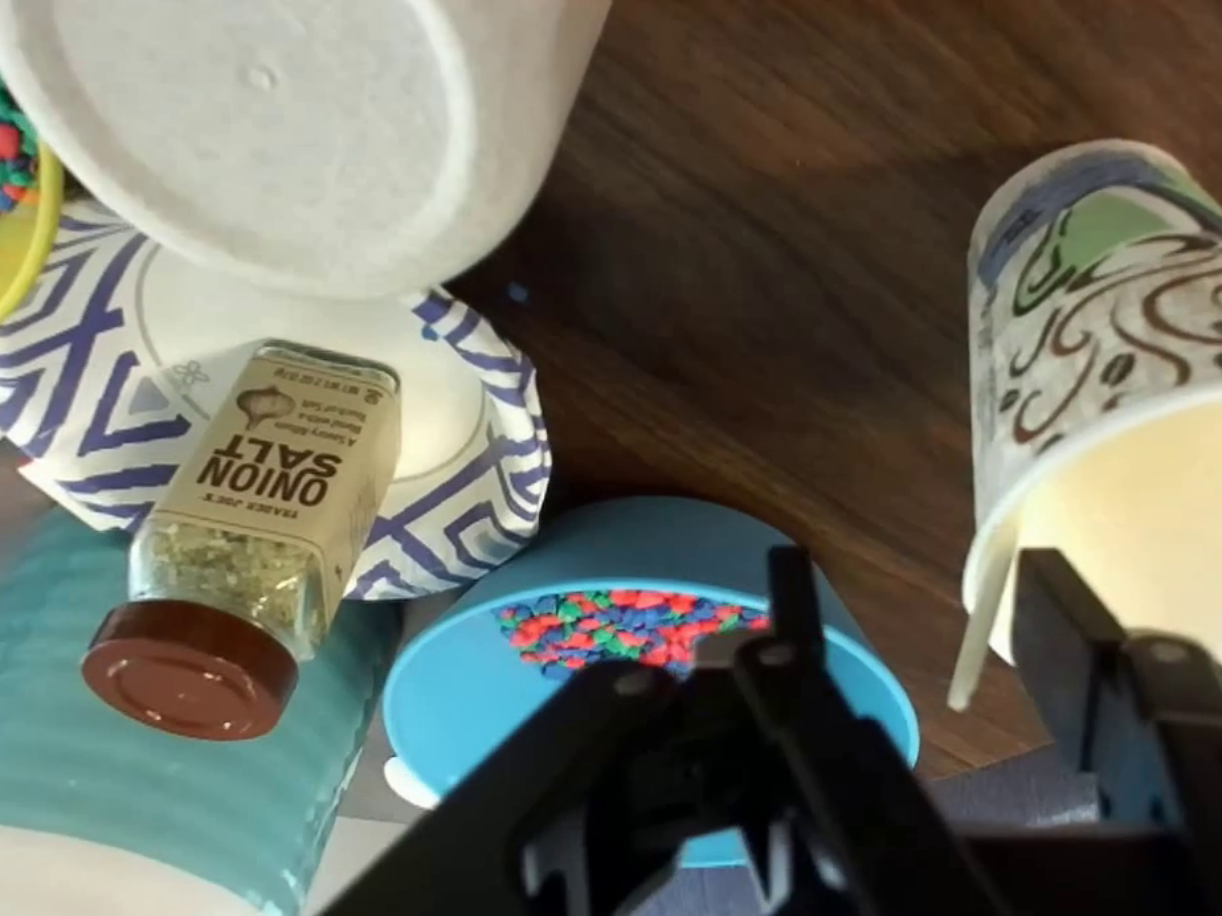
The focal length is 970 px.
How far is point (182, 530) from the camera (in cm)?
24.3
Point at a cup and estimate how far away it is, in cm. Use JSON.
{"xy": [1161, 318], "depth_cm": 16.8}
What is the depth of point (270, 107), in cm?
14.0
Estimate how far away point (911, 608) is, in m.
0.38
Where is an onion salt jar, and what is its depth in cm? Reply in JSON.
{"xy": [266, 528], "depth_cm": 25.0}
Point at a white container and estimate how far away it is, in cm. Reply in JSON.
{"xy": [273, 118], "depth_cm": 14.1}
